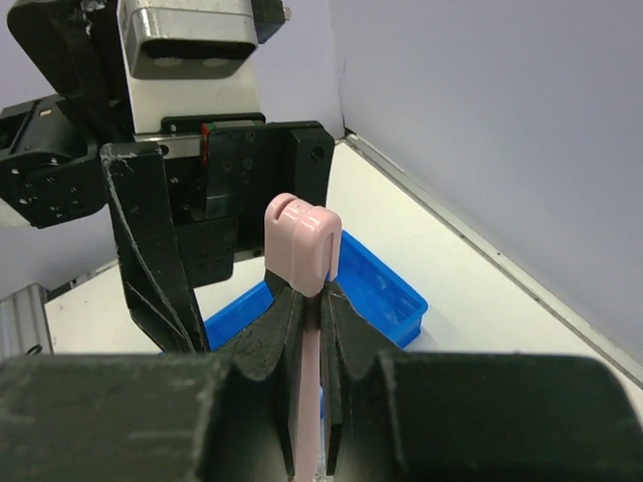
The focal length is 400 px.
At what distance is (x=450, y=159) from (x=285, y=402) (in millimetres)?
693

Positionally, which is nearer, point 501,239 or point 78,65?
point 78,65

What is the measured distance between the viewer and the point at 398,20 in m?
0.622

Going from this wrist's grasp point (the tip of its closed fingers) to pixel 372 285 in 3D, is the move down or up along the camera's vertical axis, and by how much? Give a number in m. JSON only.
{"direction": "down", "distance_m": 0.058}

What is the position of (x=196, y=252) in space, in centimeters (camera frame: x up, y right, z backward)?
(-0.7, -6.7, -21.4)

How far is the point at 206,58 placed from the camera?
0.160m

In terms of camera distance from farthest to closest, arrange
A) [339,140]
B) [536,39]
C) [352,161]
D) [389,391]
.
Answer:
1. [339,140]
2. [352,161]
3. [536,39]
4. [389,391]

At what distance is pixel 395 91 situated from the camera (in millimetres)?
730

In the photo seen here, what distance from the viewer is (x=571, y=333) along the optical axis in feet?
1.902

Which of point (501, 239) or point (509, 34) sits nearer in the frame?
point (509, 34)

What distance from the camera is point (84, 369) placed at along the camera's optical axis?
0.107ft

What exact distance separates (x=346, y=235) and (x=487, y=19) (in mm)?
353

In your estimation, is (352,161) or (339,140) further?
(339,140)

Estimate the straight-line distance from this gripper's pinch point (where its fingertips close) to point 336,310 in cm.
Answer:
4.2

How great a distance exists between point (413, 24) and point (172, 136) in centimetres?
55.2

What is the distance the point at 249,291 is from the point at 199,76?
1.491 ft

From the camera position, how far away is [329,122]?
36.88 inches

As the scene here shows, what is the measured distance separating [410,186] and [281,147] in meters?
0.654

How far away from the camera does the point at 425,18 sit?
57.4cm

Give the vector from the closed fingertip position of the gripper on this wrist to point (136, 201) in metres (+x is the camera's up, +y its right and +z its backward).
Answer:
(0.034, -0.071, -0.009)

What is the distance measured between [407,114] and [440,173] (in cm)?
12.5

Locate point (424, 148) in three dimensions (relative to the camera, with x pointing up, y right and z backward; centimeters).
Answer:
(17.3, 19.8, -74.5)

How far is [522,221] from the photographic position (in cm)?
62.3

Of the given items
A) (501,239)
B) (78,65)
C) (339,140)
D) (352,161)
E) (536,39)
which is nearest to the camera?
(78,65)

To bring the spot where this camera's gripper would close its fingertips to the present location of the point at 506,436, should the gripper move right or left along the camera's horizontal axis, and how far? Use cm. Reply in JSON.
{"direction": "right", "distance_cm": 1.7}

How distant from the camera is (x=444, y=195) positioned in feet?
2.518

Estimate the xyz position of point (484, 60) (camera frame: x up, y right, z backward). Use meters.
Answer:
(0.240, 0.222, -0.526)
